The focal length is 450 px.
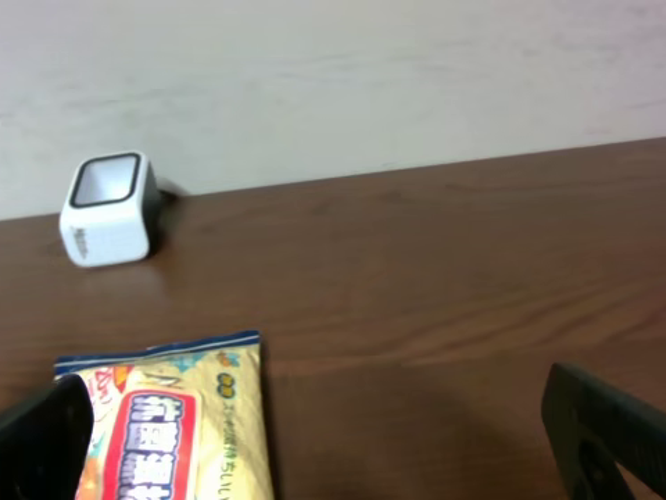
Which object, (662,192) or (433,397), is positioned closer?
(433,397)

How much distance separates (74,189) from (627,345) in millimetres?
530

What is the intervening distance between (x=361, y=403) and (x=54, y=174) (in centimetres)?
52.5

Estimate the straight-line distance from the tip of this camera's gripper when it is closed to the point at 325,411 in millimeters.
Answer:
213

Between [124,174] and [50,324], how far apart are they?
0.180 metres

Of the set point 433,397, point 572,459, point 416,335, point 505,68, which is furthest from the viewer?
point 505,68

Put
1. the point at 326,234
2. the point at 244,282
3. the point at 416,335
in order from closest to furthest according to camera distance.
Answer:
the point at 416,335 < the point at 244,282 < the point at 326,234

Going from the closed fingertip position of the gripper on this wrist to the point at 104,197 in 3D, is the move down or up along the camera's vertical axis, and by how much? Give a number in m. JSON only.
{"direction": "up", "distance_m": 0.091}

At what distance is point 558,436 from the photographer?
9.2 centimetres

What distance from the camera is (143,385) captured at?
24.6 centimetres

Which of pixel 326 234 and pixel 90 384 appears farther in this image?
pixel 326 234

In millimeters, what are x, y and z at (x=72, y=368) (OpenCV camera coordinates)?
(-169, 77, 281)

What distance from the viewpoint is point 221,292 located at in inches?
16.53

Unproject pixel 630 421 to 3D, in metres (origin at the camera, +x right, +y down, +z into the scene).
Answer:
(0.046, 0.026, 0.071)

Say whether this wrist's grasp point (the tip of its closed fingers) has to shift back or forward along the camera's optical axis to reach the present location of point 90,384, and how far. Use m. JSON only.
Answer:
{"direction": "forward", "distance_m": 0.167}

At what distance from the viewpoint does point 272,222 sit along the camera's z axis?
0.528 metres

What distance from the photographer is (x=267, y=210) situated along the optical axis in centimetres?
55.9

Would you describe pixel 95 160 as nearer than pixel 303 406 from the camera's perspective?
No

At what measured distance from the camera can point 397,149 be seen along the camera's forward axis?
0.602 m

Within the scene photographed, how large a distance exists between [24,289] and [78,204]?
106mm

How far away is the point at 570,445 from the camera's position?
8.8 centimetres

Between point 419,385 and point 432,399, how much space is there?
0.014 metres

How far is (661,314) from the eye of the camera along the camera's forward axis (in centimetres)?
34.3

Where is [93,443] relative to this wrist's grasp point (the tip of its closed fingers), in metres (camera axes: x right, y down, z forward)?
(-0.116, 0.064, 0.125)

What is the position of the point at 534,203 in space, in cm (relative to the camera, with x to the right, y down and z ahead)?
(22.0, -5.1, 50.4)

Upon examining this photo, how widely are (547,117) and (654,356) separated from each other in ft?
1.248

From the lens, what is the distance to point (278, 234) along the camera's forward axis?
1.653 ft
